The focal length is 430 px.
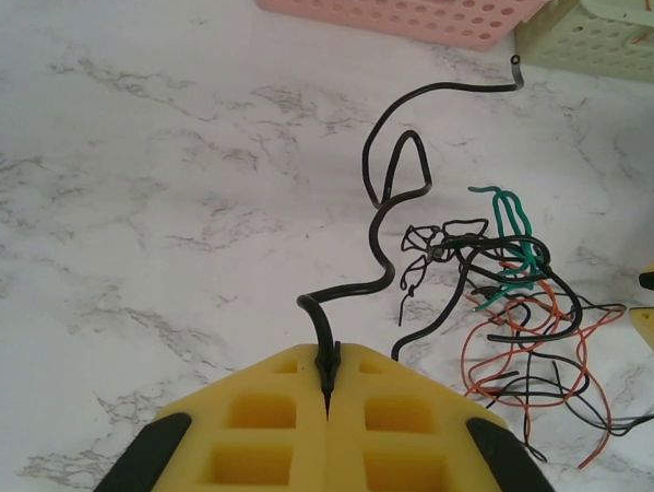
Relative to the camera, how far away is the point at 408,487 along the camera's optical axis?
6.2cm

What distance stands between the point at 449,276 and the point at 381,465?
0.883ft

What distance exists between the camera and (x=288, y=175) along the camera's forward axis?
0.308 metres

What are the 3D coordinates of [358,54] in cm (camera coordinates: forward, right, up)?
(33.3, 2.5, 15.1)

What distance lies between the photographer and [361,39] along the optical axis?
335mm

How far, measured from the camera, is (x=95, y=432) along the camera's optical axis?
0.262 metres

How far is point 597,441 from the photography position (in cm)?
31.5

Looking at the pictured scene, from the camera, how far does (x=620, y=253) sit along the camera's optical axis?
34.4cm

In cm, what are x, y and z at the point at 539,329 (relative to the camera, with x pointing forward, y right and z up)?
(31.7, 15.8, -6.2)

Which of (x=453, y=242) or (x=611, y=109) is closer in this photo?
(x=453, y=242)

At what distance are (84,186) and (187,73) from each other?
108 mm

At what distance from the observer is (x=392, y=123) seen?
0.328 metres

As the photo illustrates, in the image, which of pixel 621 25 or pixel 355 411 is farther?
pixel 621 25

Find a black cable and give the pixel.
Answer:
(376,234)

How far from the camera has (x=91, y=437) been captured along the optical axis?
26.1 centimetres

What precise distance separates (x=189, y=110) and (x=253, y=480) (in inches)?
11.32

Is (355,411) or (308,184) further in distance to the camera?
(308,184)

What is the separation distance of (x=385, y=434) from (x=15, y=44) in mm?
362
